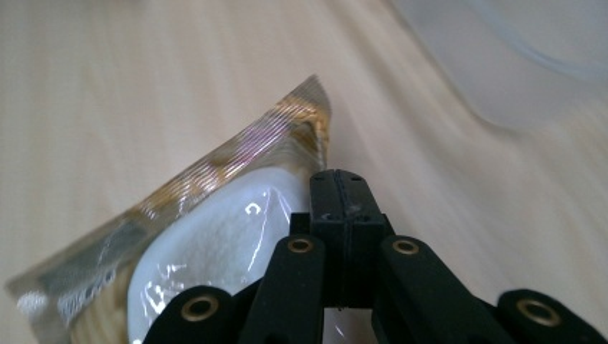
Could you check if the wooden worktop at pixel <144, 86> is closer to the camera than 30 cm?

Yes.

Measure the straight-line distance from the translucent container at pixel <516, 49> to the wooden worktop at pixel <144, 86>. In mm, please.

Around 197 mm, point to point.

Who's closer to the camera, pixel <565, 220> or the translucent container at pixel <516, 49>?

Going with pixel <565, 220>.

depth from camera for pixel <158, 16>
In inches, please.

Approximately 7.4 in.

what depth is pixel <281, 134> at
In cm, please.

Maybe 12.7 cm.

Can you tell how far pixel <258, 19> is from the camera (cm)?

Pixel <258, 19> sits about 18.1 cm away.

